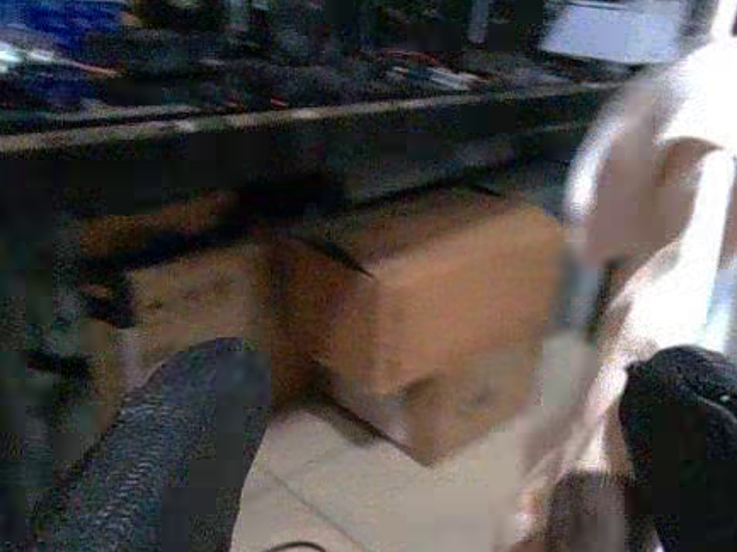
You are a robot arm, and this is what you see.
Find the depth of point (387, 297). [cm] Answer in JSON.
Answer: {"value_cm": 105.4}
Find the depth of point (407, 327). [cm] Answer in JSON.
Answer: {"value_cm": 109.2}
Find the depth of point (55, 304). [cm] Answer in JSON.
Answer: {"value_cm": 82.4}
